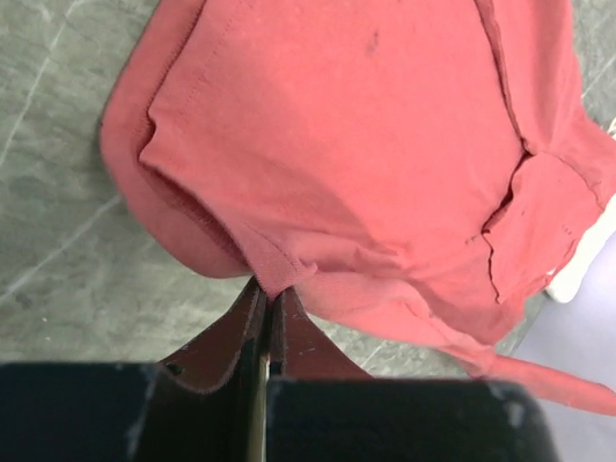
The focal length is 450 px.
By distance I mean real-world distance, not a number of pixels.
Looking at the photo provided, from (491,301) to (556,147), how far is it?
0.633 ft

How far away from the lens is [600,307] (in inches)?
30.73

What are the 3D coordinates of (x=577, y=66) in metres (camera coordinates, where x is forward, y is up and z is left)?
(0.448, 0.161, -0.263)

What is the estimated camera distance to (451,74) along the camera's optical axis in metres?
0.329

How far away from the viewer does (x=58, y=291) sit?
0.197 metres

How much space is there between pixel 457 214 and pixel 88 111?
0.336 metres

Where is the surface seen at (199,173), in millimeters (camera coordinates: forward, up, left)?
(214, 28, 52)

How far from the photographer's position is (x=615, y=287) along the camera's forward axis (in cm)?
78.0

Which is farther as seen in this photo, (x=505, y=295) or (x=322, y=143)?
(x=505, y=295)

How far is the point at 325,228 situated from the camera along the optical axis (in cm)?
29.5

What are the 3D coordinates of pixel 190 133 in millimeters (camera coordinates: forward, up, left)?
(207, 45, 54)

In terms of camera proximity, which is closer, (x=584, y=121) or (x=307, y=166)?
(x=307, y=166)

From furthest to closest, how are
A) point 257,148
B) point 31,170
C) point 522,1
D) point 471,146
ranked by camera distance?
1. point 471,146
2. point 522,1
3. point 257,148
4. point 31,170

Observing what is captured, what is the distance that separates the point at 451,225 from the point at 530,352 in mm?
515

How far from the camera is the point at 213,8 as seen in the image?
0.623ft

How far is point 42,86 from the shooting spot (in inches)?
6.40

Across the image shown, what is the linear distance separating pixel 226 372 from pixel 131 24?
0.513 feet

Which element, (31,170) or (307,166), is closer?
(31,170)

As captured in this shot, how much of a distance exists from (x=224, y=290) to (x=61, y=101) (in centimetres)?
13.6

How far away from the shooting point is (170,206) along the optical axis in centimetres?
20.4

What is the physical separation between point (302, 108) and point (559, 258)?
1.602ft

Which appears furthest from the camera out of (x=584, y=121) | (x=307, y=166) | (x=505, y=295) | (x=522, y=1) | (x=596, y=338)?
(x=596, y=338)

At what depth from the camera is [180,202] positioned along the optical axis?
0.680ft
